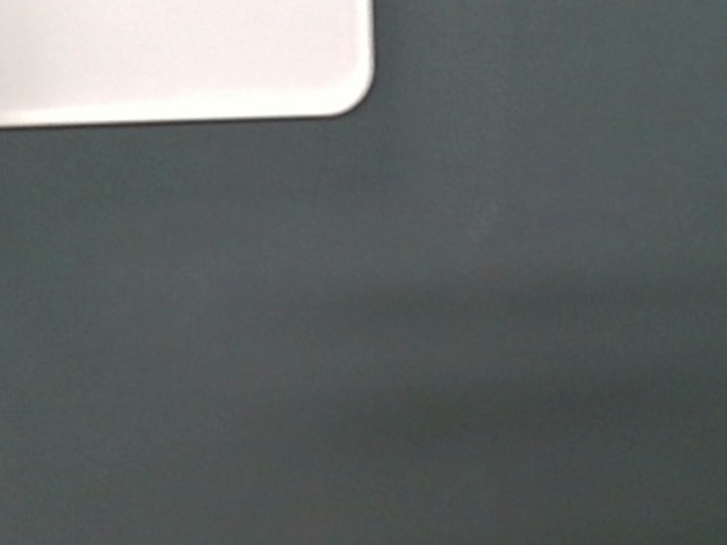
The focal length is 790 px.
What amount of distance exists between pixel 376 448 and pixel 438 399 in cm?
6.2

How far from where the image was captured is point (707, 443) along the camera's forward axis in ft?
2.018

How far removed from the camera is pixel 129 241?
0.578 metres

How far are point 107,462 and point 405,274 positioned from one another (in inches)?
10.73

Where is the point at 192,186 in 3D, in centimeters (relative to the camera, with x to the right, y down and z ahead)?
(-12.1, -6.0, 57.3)

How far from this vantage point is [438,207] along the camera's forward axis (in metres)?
0.579

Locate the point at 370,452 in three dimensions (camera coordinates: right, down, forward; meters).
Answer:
(0.006, 0.141, 0.611)

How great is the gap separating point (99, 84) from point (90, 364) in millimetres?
201

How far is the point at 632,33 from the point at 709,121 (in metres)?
0.085

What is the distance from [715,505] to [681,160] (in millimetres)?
281

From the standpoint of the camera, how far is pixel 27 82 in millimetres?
569

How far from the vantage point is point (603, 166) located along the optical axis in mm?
576

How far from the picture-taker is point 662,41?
0.563 meters

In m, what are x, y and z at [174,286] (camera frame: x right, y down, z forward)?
(-0.138, 0.011, 0.585)

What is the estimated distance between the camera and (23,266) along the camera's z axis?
1.897 feet

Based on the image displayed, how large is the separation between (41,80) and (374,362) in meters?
0.308

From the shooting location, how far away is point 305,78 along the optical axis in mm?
573

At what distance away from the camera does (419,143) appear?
0.571 metres
